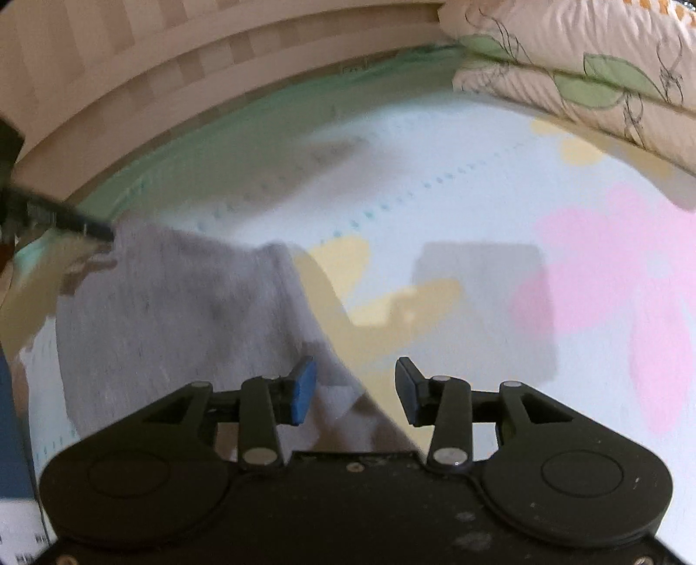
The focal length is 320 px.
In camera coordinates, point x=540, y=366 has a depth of 19 centimeters.
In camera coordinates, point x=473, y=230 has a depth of 28 centimeters.
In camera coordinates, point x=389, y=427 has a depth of 19 centimeters.
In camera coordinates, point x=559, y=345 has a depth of 20 centimeters.
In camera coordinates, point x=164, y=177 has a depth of 55 centimeters.
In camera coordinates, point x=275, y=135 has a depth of 52 centimeters.
